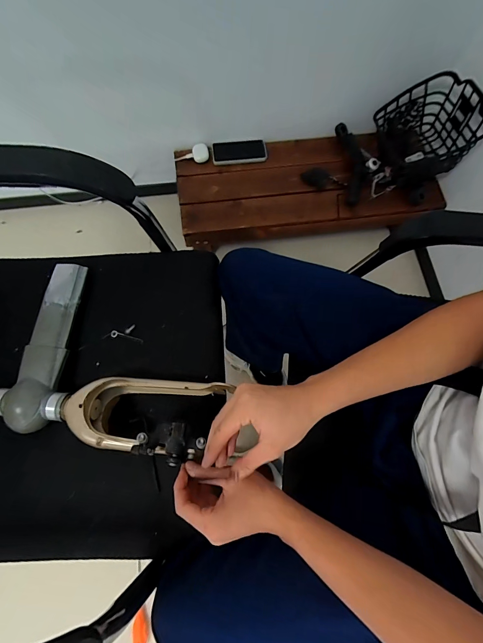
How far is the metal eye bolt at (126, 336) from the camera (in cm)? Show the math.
Opposite edges: (109, 334), (143, 340)
Real span ≈ 5.5 cm
Apparent span = √((143 - 109)² + (340 - 334)²) = 35 px
Focal length ≈ 310 px
Depth = focal length × real span / apparent span = 310 × 5.5 / 35 = 48.7 cm
